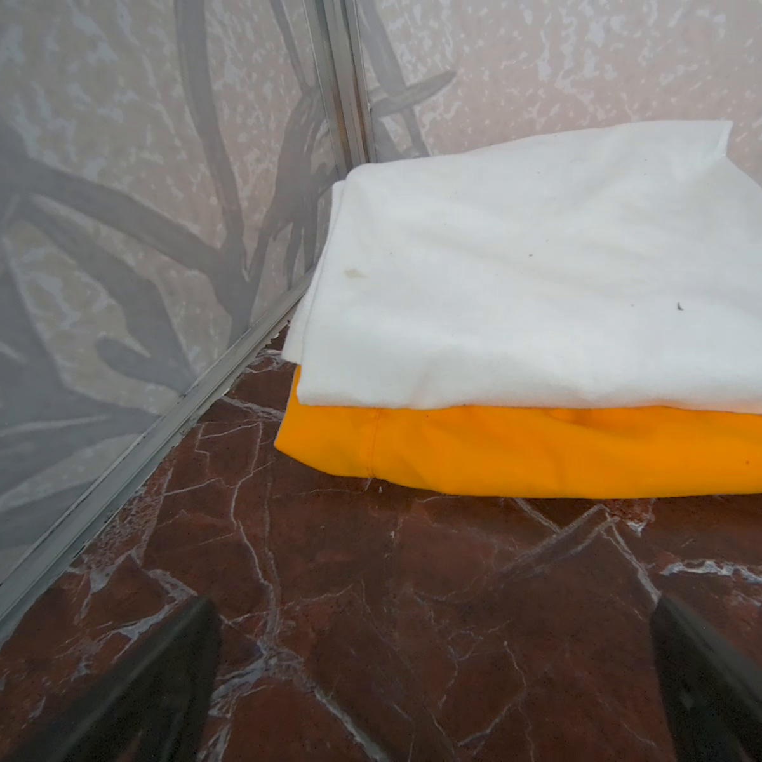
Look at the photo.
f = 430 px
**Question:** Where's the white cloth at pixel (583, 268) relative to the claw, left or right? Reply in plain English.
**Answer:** In this image, the white cloth at pixel (583, 268) sits on the gripper's right.

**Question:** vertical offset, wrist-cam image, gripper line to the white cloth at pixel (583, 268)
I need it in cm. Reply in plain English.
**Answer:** On the wrist cam picture, the white cloth at pixel (583, 268) is away from where the fingers aim, vertically, by 4.0 cm up.

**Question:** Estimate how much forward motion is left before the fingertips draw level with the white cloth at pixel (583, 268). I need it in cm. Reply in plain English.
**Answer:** The along-axis distance from the fingertips to the white cloth at pixel (583, 268) works out to 14.4 cm.

